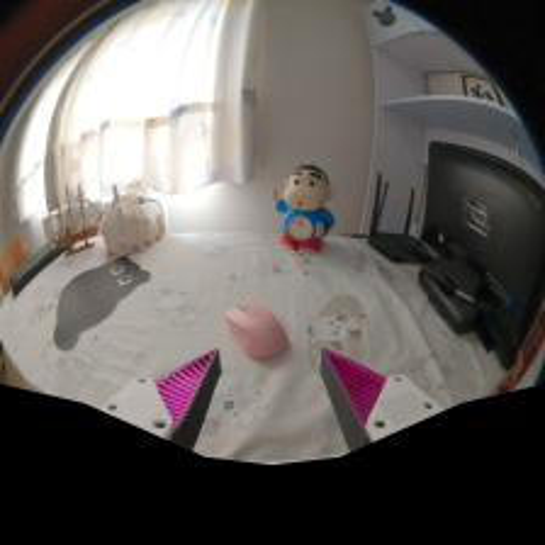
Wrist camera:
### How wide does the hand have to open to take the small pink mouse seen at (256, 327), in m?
0.054 m.

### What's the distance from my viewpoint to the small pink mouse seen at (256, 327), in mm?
279 mm.

